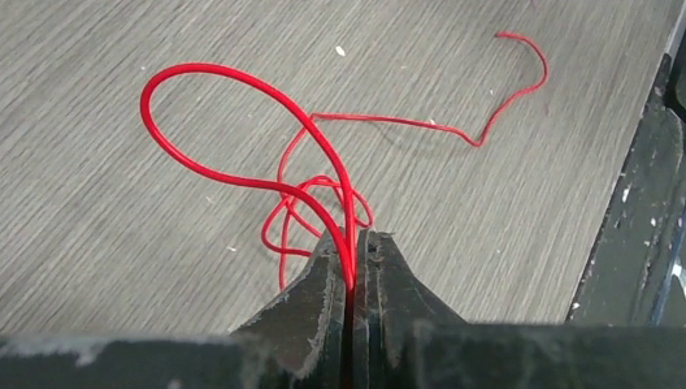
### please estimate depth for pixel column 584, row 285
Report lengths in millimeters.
323

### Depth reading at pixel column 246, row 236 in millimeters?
246

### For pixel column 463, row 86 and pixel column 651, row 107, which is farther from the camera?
pixel column 651, row 107

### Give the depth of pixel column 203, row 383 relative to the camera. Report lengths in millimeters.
33

